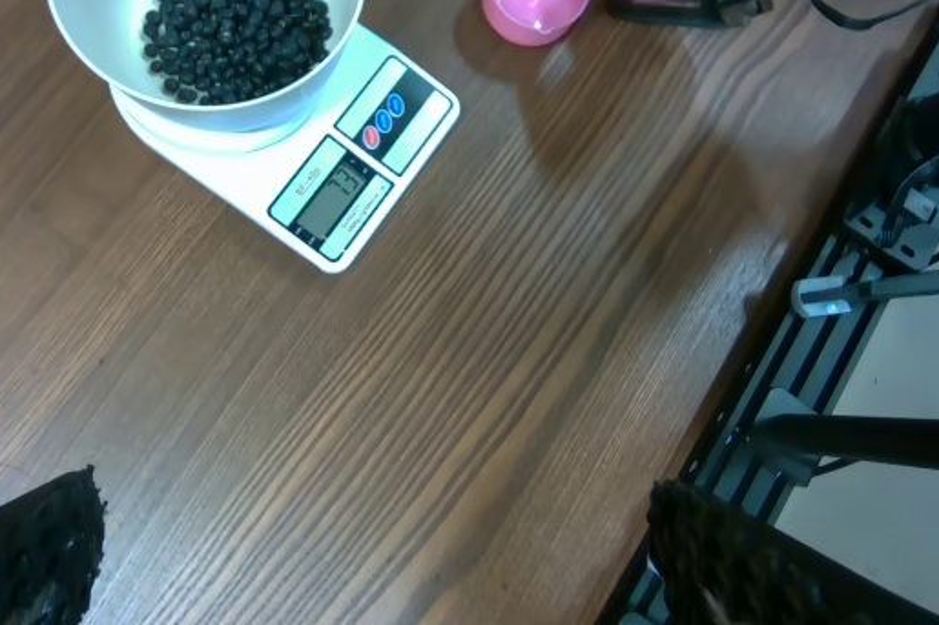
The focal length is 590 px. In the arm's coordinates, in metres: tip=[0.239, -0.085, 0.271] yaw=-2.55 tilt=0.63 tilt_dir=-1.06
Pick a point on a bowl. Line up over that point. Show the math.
Bowl: at (103, 2)
Where the gripper would land: (360, 426)
Offset right in the image ≈ -0.154 m
Offset up in the image ≈ 0.242 m
Image right, in the arm's axes = (cos(yaw), sin(yaw)) = (cos(-2.55), sin(-2.55)) = (-0.830, -0.558)
Image up, in the arm's axes = (-sin(yaw), cos(yaw)) = (0.558, -0.830)
Move = offset right × image right + offset up × image up = -0.154 × (-0.830, -0.558) + 0.242 × (0.558, -0.830) = (0.263, -0.115) m
New position = tip + move = (0.239, -0.085) + (0.263, -0.115) = (0.502, -0.200) m
Distance to move = √(0.263² + (-0.115)²) = 0.287 m
Lined up already (within 0.02 m)? 0.287 ≥ 0.02, so no
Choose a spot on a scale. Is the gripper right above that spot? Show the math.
Scale: at (312, 175)
Where the gripper would land: (360, 426)
Offset right in the image ≈ -0.033 m
Offset up in the image ≈ 0.158 m
Image right, in the arm's axes = (cos(yaw), sin(yaw)) = (cos(-2.55), sin(-2.55)) = (-0.830, -0.558)
Image up, in the arm's axes = (-sin(yaw), cos(yaw)) = (0.558, -0.830)
Move = offset right × image right + offset up × image up = -0.033 × (-0.830, -0.558) + 0.158 × (0.558, -0.830) = (0.116, -0.113) m
New position = tip + move = (0.239, -0.085) + (0.116, -0.113) = (0.355, -0.198) m
Distance to move = √(0.116² + (-0.113)²) = 0.162 m
Lined up (within 0.02 m)? 0.162 ≥ 0.02, so no
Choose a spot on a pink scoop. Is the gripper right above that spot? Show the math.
Pink scoop: at (536, 2)
Where the gripper would land: (360, 426)
Offset right in the image ≈ 0.119 m
Offset up in the image ≈ 0.294 m
Image right, in the arm's axes = (cos(yaw), sin(yaw)) = (cos(-2.55), sin(-2.55)) = (-0.830, -0.558)
Image up, in the arm's axes = (-sin(yaw), cos(yaw)) = (0.558, -0.830)
Move = offset right × image right + offset up × image up = 0.119 × (-0.830, -0.558) + 0.294 × (0.558, -0.830) = (0.065, -0.310) m
New position = tip + move = (0.239, -0.085) + (0.065, -0.310) = (0.304, -0.395) m
Distance to move = √(0.065² + (-0.310)²) = 0.317 m
Lined up (within 0.02 m)? 0.317 ≥ 0.02, so no
